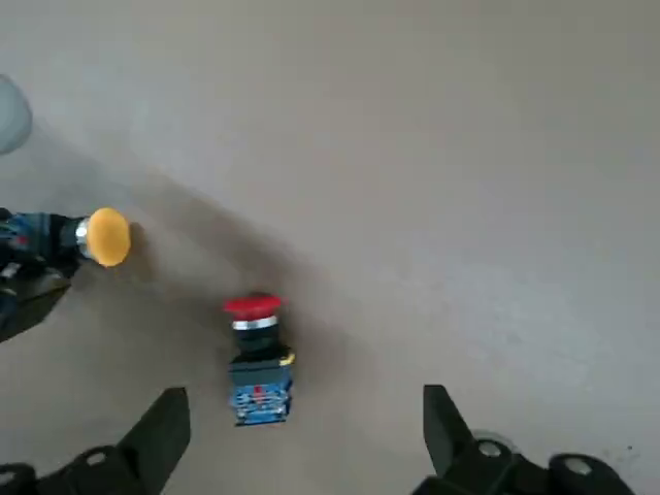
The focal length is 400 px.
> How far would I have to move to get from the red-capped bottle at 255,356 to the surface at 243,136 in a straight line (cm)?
Roughly 15.1 cm.
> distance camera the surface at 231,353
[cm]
27.3 cm from the camera.
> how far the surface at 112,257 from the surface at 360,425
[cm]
Approximately 19.6 cm.
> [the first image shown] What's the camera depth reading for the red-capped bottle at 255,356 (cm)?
25.3 cm.
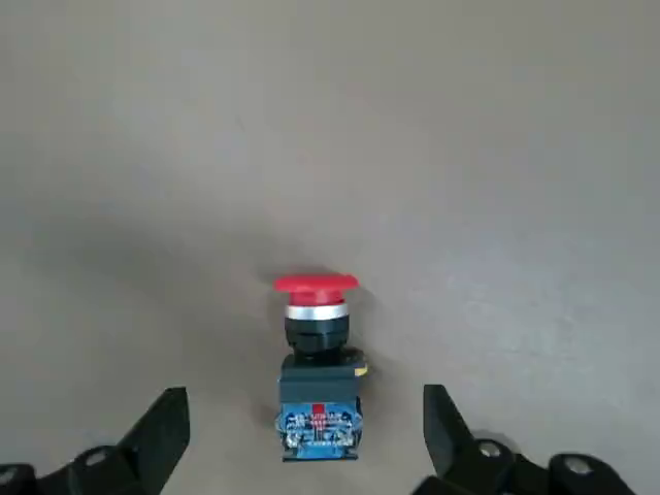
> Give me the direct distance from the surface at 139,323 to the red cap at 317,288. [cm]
I get 9.4 cm.
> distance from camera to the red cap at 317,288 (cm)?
About 17.2 cm.
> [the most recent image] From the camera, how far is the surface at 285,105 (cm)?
That's 20.1 cm.
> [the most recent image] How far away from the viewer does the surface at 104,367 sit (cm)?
It's roughly 19.5 cm from the lens.
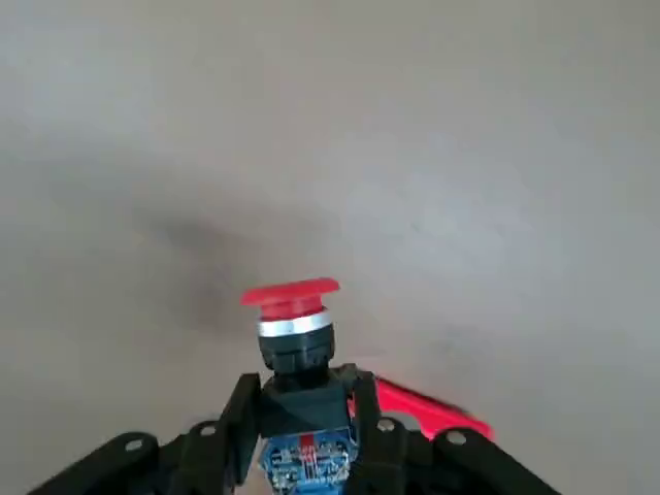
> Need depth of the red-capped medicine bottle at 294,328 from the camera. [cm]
Somewhere near 14.5 cm.
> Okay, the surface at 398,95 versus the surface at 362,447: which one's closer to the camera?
Should be the surface at 362,447.
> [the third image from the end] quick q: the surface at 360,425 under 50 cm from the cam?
Yep.
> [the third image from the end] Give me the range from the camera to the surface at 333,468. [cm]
26.8 cm from the camera.
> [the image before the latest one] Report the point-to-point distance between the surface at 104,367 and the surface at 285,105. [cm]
Best guess: 15.8 cm.
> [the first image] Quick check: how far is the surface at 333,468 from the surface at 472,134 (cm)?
They're about 24.9 cm apart.
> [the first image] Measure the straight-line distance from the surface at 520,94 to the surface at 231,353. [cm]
Around 27.1 cm.
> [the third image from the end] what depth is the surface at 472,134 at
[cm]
The depth is 27.8 cm.
